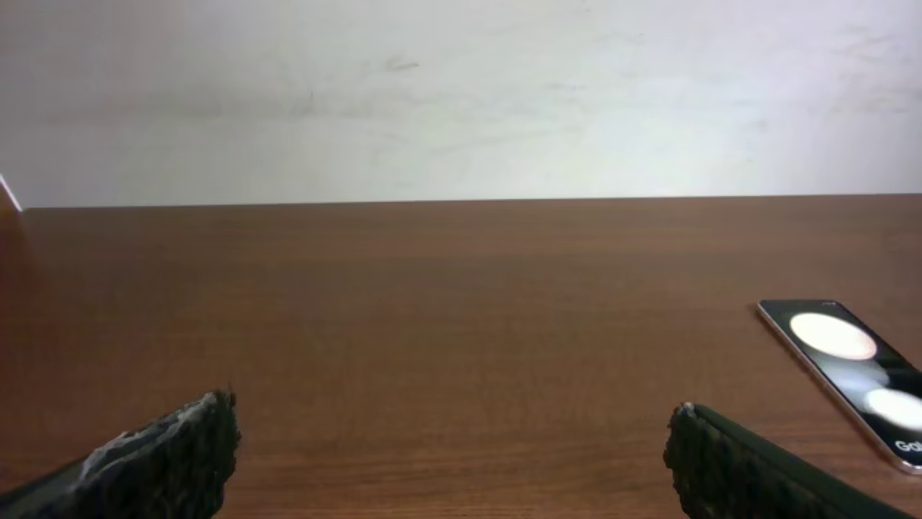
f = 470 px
What is the lateral distance, with direction, from the gripper tips to the phone?
right 0.296 m
How far does the hand need to go straight ahead to be even with the phone?
0.191 m
